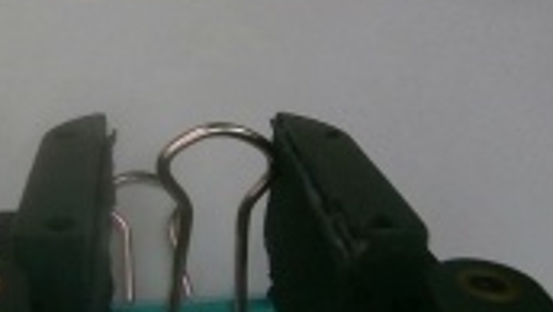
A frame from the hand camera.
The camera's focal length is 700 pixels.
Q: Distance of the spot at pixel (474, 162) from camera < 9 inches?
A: Yes
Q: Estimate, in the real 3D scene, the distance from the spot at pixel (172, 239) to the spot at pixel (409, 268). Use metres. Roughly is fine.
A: 0.07 metres
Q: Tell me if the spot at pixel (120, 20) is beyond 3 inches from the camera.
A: Yes
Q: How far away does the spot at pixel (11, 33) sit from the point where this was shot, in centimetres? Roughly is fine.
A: 15 centimetres
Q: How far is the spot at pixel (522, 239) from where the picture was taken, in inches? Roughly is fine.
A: 7 inches
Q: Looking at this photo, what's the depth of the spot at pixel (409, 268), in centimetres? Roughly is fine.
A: 8 centimetres
